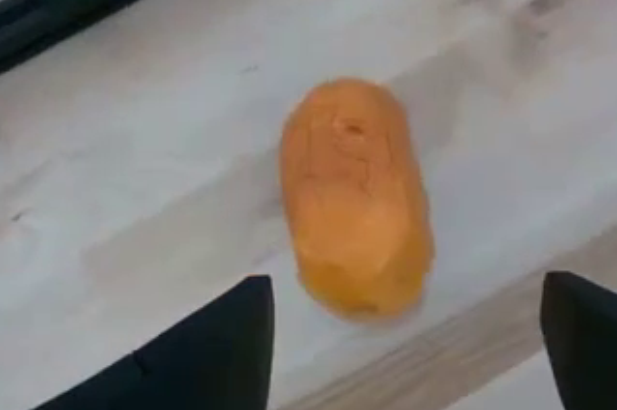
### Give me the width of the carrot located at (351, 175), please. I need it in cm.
5.0

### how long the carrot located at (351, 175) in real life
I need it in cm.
8.6

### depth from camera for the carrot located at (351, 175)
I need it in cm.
21.5

